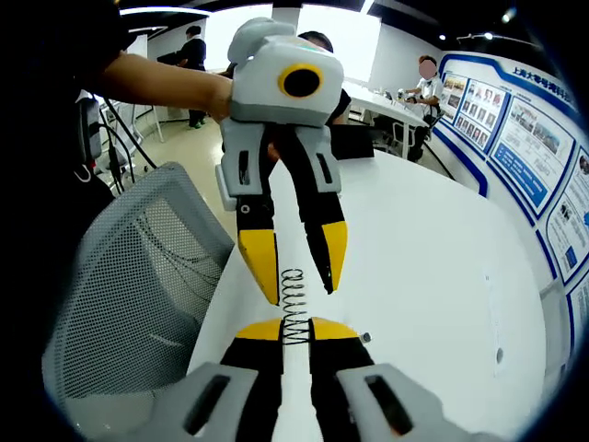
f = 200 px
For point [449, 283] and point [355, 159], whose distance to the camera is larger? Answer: point [355, 159]
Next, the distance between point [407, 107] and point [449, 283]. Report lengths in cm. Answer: 270.3 cm
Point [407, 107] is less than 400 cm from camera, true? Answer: yes
